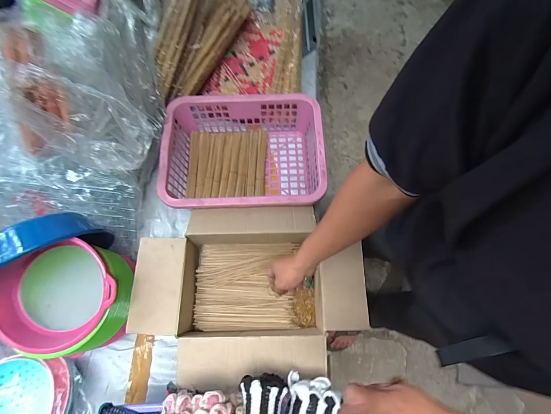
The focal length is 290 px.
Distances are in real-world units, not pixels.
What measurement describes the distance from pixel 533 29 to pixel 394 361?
3.824ft

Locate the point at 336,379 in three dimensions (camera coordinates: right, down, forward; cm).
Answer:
(22.5, 63.4, 105.3)

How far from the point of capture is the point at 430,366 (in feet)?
3.541

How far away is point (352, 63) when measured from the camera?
1.513 m

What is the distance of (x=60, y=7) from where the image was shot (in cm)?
60.2

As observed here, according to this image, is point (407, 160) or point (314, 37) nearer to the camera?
point (407, 160)

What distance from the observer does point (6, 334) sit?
0.502 meters

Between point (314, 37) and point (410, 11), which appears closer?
point (314, 37)

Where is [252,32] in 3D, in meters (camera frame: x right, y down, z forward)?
(-0.058, -0.453, 0.743)

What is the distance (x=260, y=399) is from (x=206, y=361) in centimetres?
15.0

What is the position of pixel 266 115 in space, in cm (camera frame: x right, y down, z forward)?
(-2.7, -26.4, 82.2)

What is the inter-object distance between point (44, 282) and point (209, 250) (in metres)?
0.336

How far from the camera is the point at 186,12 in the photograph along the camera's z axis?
598 millimetres

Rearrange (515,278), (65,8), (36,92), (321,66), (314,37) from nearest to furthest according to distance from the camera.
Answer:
(515,278) → (36,92) → (65,8) → (314,37) → (321,66)

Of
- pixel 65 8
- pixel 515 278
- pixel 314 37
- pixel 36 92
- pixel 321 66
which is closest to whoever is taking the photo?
pixel 515 278

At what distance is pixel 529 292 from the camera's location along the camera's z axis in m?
0.244

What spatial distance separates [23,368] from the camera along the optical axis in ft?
1.935

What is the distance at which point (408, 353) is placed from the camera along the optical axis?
111.3cm

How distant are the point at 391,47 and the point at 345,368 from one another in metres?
1.558

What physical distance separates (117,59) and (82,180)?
0.271 meters

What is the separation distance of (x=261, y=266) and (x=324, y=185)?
25.5cm

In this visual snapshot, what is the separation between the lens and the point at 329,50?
4.906ft
